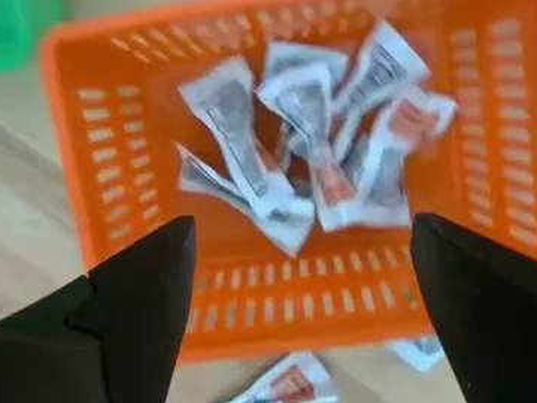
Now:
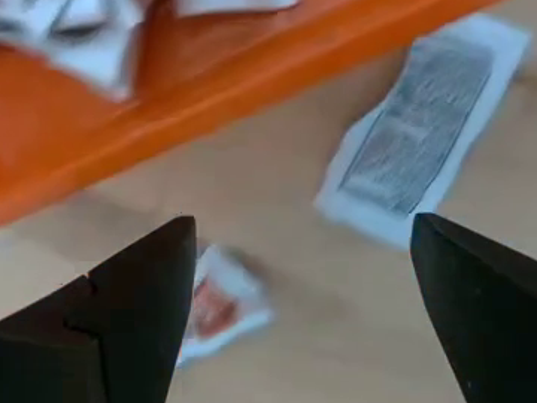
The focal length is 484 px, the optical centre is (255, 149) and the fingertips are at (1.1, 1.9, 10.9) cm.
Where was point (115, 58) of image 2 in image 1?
[302, 239]
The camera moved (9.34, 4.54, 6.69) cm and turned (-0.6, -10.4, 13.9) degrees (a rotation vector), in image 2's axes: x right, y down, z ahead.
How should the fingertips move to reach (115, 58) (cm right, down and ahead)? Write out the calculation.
In image 1: (302, 239)
Lens distortion: small
With the camera's turn undone = (302, 239) rotated by (0.6, 10.4, -13.9) degrees = (413, 212)
Parallax in x = 413 - 115 = 298 px
Pixels from centre = 413 - 255 = 158 px
Depth = (focal length × move right - pixels from centre × move ahead) / parallax = (484 × 9.34 - 158 × 6.69) / 298 = (4520.56 - 1057.02) / 298 = 3463.54 / 298 = 11.6 cm
Right of the camera = (x - centre x) × depth / focal length = (115 - 255) × 11.6 / 484 = -3.4 cm
Down from the camera = (y - centre y) × depth / focal length = (58 - 149) × 11.6 / 484 = -2.2 cm
From the fingertips = (right, down, depth) - fingertips = (-3.4, -2.2, 11.6) - (1.1, 1.9, 10.9) = (-4.5, -4.1, 0.7) cm
Would the fingertips close on that exact spot? no
